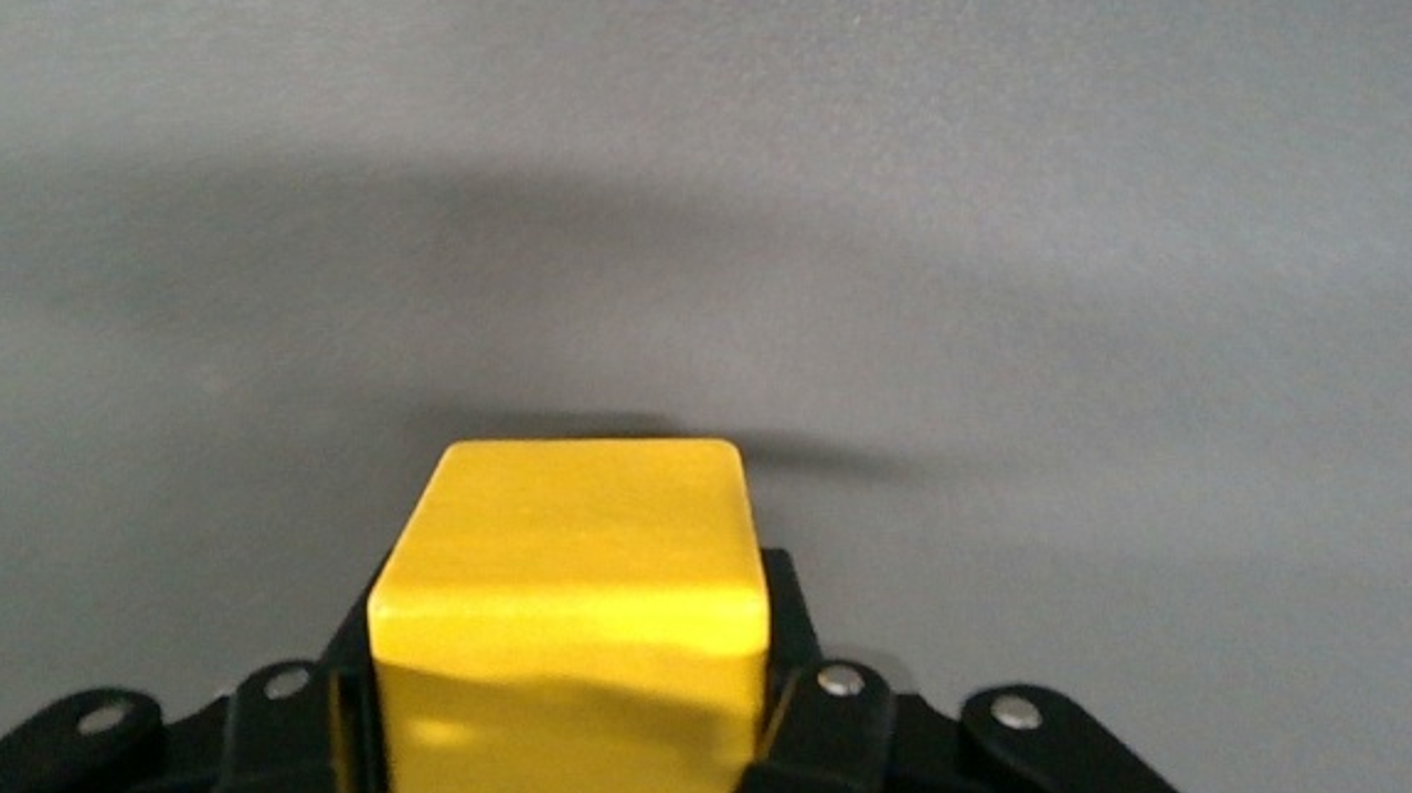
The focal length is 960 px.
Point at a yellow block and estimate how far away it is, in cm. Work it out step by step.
Pixel: (565, 614)
Edge pixels: (373, 651), (765, 651)
Size in pixels = 765 - 373 = 392 px
Real size ≈ 4.9 cm
Distance from the camera = focal length × real size / size in pixels = 960 × 4.9 / 392 = 12.0 cm
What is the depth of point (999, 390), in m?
0.190
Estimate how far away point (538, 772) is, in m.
0.122
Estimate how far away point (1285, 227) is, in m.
0.183
